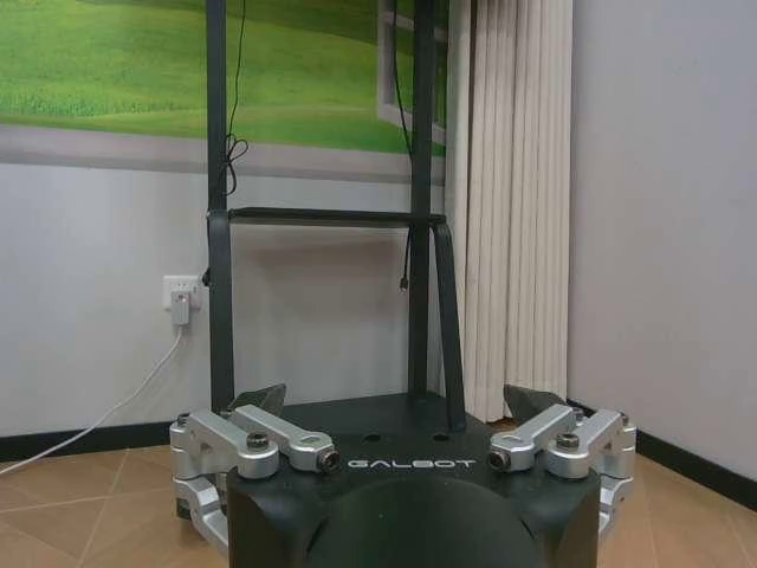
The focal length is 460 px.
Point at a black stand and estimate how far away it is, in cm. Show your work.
Location: (419, 221)
Edges: (209, 216), (438, 214)
Size in pixels = √((438 - 209)² + (216 - 214)²) = 229 px
Physical size ≈ 50.1 cm
Distance = focal length · physical size / size in pixels = 460 · 50.1 / 229 = 100.6 cm
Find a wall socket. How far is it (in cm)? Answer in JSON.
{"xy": [191, 284], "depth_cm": 116.8}
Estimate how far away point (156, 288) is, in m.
1.148
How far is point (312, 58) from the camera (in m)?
1.216
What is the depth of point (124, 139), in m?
1.096
